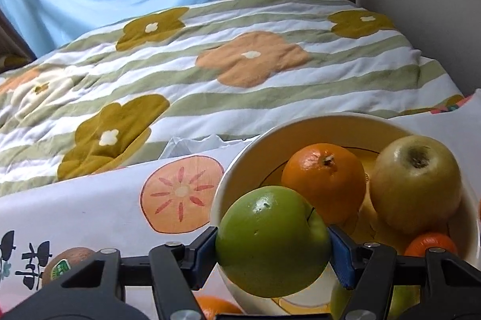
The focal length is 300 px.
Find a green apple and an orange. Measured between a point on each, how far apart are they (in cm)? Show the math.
Green apple: pixel (273, 240), depth ≈ 11.4 cm
Orange: pixel (323, 172), depth ≈ 19.1 cm
Difference in the image plane ≈ 4.1 cm
Depth difference = 19.1 − 11.4 = 7.7 cm
Straight-line distance = √(difference in the image plane² + depth difference²) = √(4.1² + 7.7²) = 8.7 cm
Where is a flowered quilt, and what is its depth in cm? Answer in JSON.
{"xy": [233, 68], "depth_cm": 69.9}
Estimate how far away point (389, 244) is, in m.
0.202
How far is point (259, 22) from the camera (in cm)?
86.6
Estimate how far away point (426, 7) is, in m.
0.814
